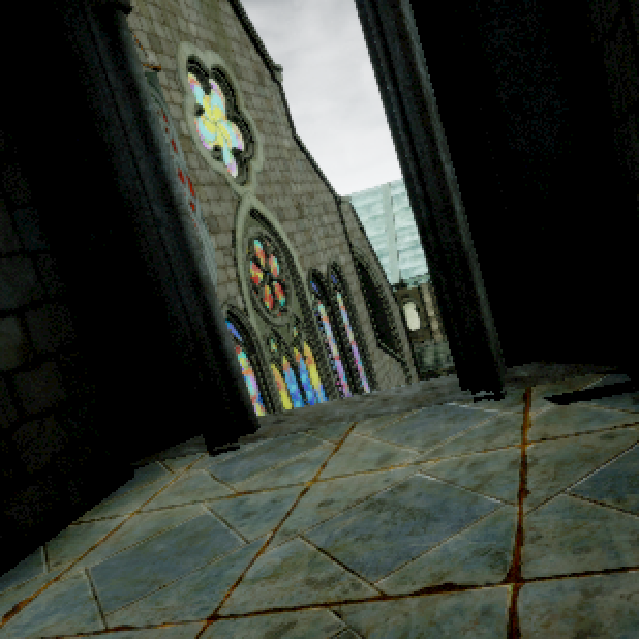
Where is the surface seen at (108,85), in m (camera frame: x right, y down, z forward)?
(-1.38, -1.55, 4.59)

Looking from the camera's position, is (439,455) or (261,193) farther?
(261,193)

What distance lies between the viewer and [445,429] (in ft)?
12.8

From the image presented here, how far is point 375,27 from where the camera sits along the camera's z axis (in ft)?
12.9

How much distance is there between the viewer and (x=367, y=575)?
2555mm

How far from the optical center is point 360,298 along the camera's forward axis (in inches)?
1093

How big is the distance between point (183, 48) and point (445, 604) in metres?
18.5

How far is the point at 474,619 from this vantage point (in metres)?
2.07

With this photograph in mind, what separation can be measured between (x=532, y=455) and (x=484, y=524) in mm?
632

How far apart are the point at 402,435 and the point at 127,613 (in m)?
1.82

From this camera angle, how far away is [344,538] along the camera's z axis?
2928mm

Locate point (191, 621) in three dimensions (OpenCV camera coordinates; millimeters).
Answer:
(-491, 1194, 2666)

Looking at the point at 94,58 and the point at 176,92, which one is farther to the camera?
the point at 176,92

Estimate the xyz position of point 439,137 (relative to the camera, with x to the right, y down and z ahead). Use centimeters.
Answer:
(76, -112, 404)

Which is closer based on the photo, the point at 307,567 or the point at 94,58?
the point at 307,567

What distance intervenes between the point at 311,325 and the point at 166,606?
763 inches

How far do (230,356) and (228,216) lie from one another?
14.1 m

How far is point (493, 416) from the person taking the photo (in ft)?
12.6

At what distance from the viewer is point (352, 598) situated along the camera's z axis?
243cm

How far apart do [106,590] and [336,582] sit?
125cm

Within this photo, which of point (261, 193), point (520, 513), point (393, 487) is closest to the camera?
point (520, 513)

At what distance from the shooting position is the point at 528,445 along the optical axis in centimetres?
327

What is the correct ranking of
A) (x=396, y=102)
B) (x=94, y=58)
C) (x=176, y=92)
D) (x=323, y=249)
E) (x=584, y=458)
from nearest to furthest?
1. (x=584, y=458)
2. (x=396, y=102)
3. (x=94, y=58)
4. (x=176, y=92)
5. (x=323, y=249)
